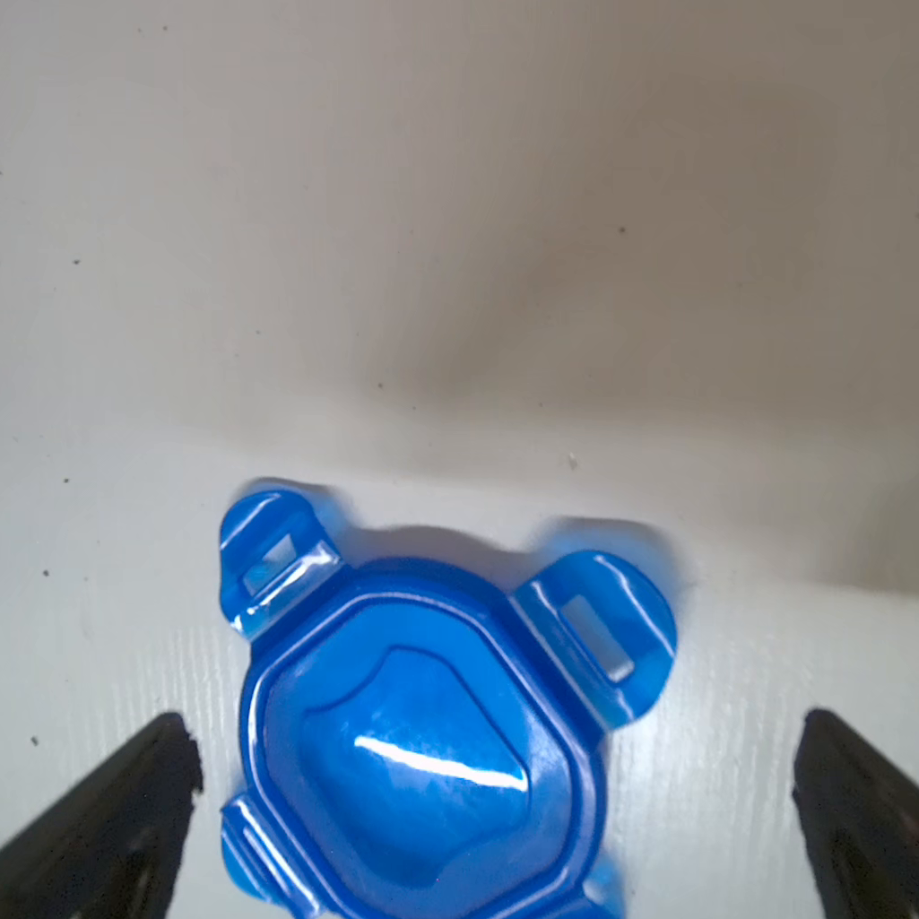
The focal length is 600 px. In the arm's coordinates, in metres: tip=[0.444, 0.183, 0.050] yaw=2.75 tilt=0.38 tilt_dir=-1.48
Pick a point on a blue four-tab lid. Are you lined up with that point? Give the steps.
Blue four-tab lid: at (437, 696)
Going straight down, the gripper lands at: (516, 643)
Error right in the image ≈ -0.019 m
Error up in the image ≈ -0.015 m
Image right, in the arm's axes = (cos(yaw), sin(yaw)) = (cos(2.75), sin(2.75)) = (-0.924, 0.382)
Image up, in the arm's axes = (-sin(yaw), cos(yaw)) = (-0.382, -0.924)
Move = error right × image right + error up × image up = -0.019 × (-0.924, 0.382) + (-0.015) × (-0.382, -0.924) = (0.023, 0.007) m
Goal = tip + move = (0.444, 0.183) + (0.023, 0.007) = (0.467, 0.190) m
Length of the move = √(0.023² + 0.007²) = 0.024 m
Lined up (within 0.02 m)? 0.024 ≥ 0.02, so no
